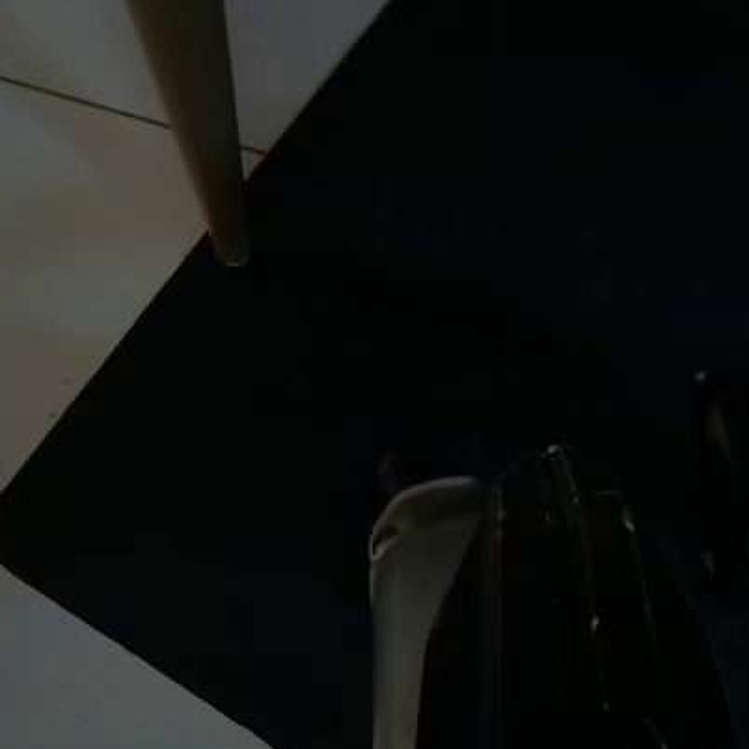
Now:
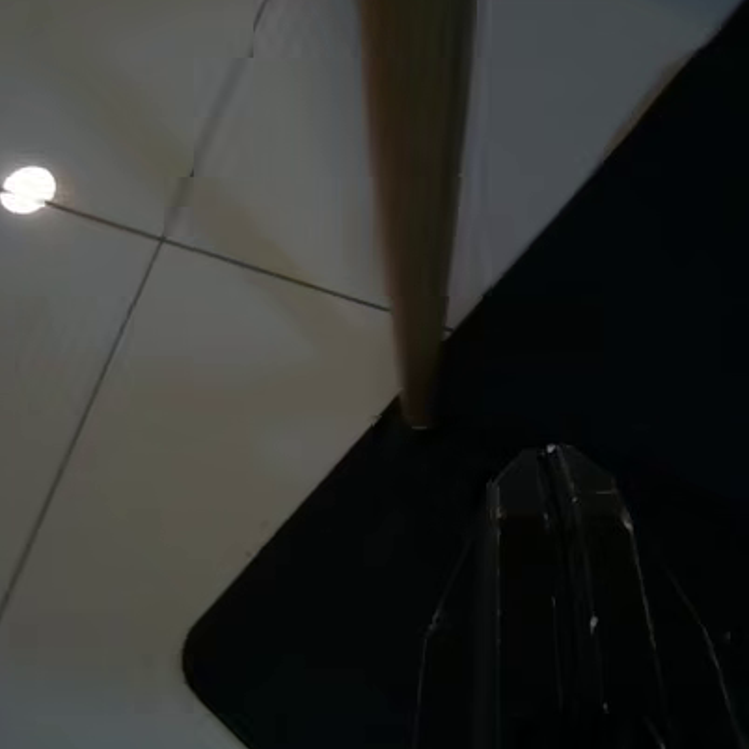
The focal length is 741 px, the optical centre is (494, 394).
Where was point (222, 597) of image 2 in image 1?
[27, 464]
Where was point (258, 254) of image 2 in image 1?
[15, 65]
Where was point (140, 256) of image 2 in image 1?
out of view
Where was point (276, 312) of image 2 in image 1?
[49, 136]
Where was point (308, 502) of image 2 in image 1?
[114, 353]
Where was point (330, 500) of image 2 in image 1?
[140, 349]
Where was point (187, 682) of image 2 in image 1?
out of view
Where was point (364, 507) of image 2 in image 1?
[180, 355]
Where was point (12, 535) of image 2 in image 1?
out of view
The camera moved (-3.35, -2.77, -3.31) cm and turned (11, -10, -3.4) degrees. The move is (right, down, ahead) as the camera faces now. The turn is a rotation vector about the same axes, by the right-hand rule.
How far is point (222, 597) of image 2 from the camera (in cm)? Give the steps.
In image 1: (27, 464)
Lens distortion: too large to triangulate
Depth by eye ~ 67.2 cm
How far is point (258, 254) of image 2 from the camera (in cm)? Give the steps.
In image 1: (15, 65)
Lens distortion: too large to triangulate
Depth by eye ~ 73.9 cm
